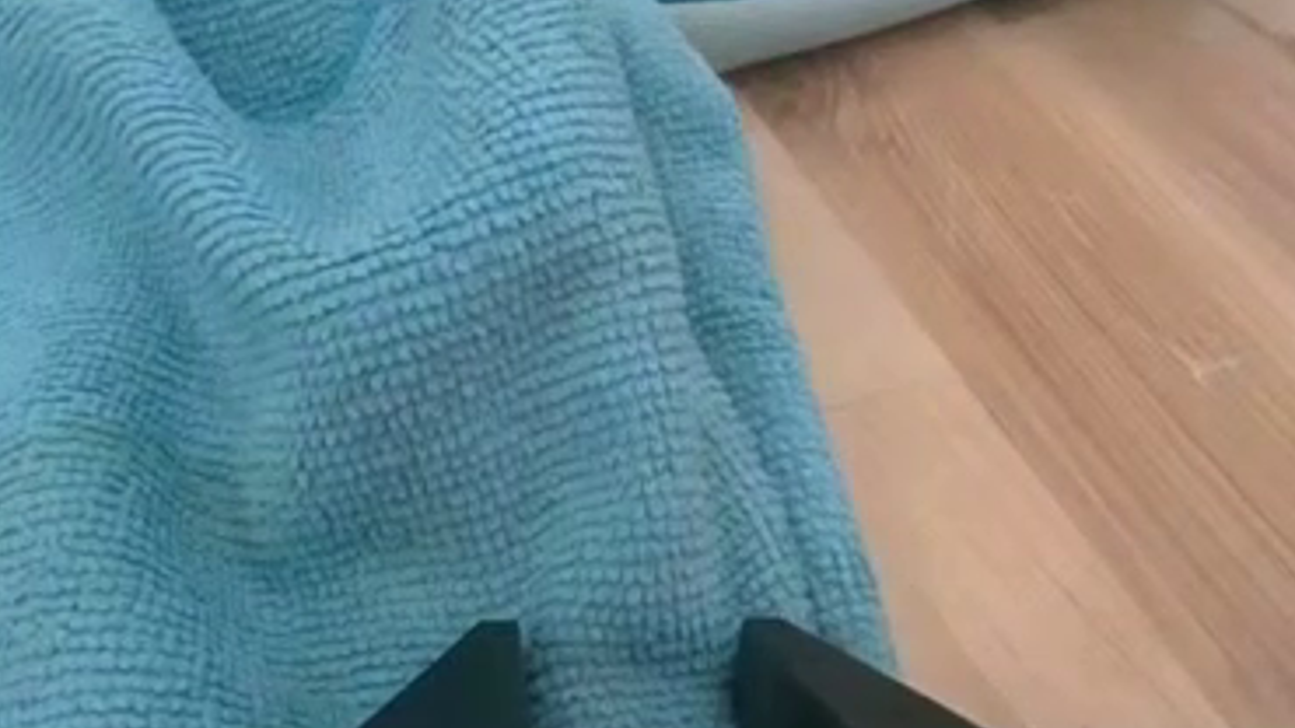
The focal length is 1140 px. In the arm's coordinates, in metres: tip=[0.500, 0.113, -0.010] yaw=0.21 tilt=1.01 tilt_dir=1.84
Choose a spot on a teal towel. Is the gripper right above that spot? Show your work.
Teal towel: at (99, 355)
Going straight down, the gripper lands at: (634, 657)
Error right in the image ≈ -0.059 m
Error up in the image ≈ 0.038 m
Image right, in the arm's axes = (cos(yaw), sin(yaw)) = (cos(0.21), sin(0.21)) = (0.978, 0.208)
Image up, in the arm's axes = (-sin(yaw), cos(yaw)) = (-0.208, 0.978)
Move = error right * image right + error up * image up = -0.059 * (0.978, 0.208) + 0.038 * (-0.208, 0.978) = (-0.066, 0.025) m
Target = tip + move = (0.500, 0.113) + (-0.066, 0.025) = (0.434, 0.138) m
Length of the move = sqrt((-0.066)^2 + 0.025^2) = 0.071 m
Lined up (within 0.02 m)? 0.071 >= 0.02, so no
